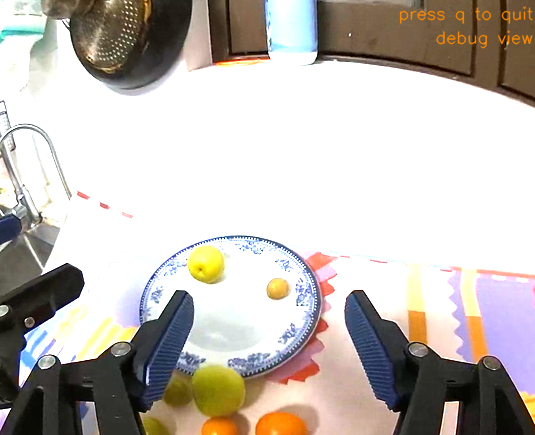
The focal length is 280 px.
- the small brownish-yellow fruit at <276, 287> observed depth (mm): 317
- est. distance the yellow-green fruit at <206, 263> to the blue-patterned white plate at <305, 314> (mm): 133
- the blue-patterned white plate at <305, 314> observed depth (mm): 293
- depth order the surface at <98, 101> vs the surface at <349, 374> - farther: surface at <98, 101>
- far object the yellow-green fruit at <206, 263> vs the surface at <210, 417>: yellow-green fruit at <206, 263>
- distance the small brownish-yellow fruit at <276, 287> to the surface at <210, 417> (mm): 168
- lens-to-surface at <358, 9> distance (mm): 261
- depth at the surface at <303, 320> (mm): 287
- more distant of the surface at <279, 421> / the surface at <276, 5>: surface at <276, 5>
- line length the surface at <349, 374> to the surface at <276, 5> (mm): 399
